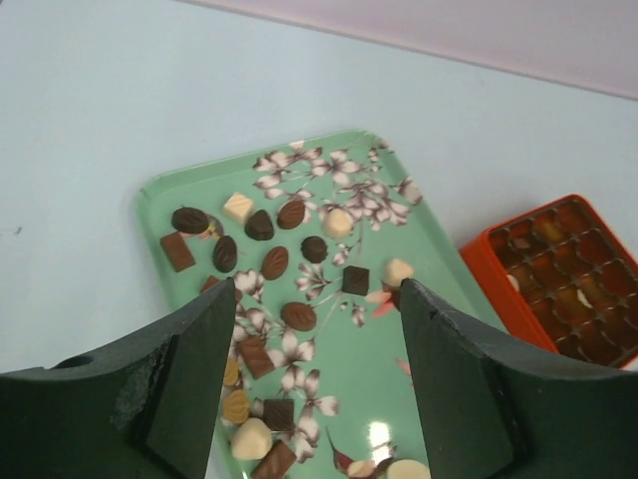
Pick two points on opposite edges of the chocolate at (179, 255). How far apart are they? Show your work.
Real size ≈ 3.5 cm
Opposite edges: (168, 235), (186, 268)
Size in pixels = √((186 - 168)² + (268 - 235)²) = 38 px
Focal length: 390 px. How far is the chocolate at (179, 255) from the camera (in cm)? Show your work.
Distance = focal length · real size / size in pixels = 390 · 3.5 / 38 = 35.9 cm
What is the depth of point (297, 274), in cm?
39.8
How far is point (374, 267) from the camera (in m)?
0.423
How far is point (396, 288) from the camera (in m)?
0.416
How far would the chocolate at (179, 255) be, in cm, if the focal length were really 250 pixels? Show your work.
Distance = focal length · real size / size in pixels = 250 · 3.5 / 38 = 23.0 cm
